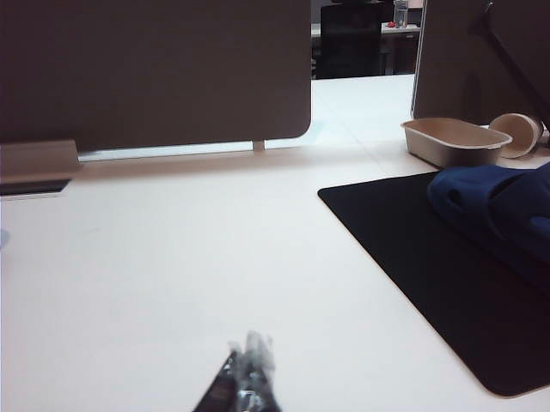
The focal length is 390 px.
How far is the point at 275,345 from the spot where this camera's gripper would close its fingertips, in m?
0.240

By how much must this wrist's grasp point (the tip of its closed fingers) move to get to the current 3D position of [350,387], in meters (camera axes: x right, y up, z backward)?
(0.060, -0.096, -0.189)

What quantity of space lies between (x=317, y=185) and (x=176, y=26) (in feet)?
1.149

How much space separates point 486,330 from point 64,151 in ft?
2.247

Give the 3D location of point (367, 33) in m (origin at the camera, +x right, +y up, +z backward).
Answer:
(0.769, 1.513, -3.455)

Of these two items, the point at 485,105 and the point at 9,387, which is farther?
the point at 485,105

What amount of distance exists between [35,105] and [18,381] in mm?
536

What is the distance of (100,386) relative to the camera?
0.294 meters

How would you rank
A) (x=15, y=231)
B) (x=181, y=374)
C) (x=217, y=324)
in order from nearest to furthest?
(x=181, y=374), (x=217, y=324), (x=15, y=231)

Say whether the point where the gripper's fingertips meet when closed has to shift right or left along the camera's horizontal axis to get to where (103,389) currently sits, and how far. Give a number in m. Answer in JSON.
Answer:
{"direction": "left", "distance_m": 0.123}

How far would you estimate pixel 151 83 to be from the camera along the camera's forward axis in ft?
2.237

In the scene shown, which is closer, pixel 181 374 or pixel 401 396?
pixel 401 396

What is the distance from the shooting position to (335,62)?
3559 mm

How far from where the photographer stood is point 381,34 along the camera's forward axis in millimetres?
3486

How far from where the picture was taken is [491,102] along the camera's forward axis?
747 mm

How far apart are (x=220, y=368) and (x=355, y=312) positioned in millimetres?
128

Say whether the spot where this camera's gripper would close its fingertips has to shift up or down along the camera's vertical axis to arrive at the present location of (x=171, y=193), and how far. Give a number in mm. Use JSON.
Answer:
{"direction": "up", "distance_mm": 55}

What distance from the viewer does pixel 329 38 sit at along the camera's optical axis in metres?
3.474

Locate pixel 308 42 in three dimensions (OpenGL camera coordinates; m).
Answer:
(0.050, 0.280, -0.677)

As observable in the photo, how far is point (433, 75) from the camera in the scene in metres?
0.728

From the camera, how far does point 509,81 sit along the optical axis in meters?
0.724

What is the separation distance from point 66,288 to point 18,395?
0.127 metres

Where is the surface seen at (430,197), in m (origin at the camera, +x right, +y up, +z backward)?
(0.198, 0.009, -0.517)

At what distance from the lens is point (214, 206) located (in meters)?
0.558

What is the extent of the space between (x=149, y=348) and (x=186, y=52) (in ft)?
1.668

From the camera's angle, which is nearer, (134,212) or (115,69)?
(134,212)

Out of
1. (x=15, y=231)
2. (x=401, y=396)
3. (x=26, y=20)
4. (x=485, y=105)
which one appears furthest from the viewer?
(x=485, y=105)
